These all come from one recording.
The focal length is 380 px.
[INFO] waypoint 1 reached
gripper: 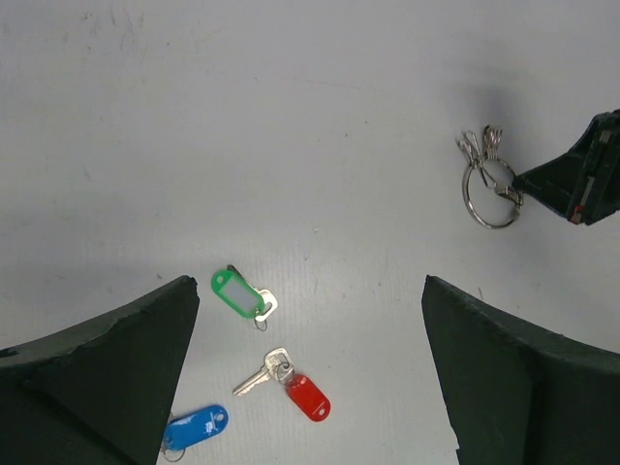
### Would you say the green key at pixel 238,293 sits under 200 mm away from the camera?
No

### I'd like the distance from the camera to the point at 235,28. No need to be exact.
329 mm

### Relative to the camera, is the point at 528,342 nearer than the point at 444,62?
Yes

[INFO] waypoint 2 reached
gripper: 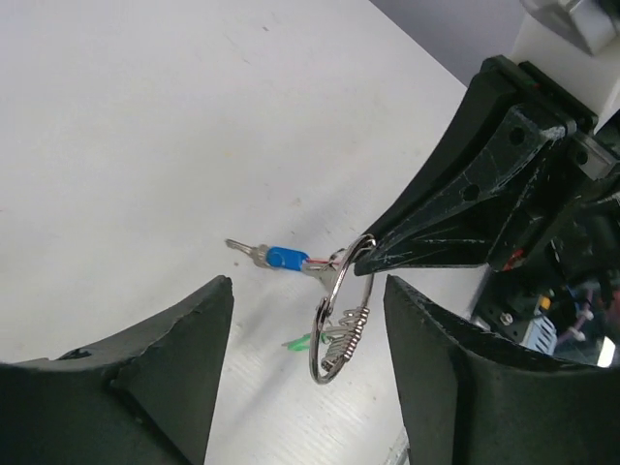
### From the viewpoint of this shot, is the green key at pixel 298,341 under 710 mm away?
Yes

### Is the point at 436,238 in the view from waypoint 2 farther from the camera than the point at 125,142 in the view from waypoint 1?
No

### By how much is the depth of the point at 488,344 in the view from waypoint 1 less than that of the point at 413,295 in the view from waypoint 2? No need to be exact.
25 mm

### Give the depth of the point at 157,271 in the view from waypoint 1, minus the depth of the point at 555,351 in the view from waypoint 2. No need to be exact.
-194 mm

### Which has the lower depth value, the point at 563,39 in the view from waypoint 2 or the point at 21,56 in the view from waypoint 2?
The point at 563,39 in the view from waypoint 2

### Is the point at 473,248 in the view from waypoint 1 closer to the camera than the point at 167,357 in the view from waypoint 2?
No

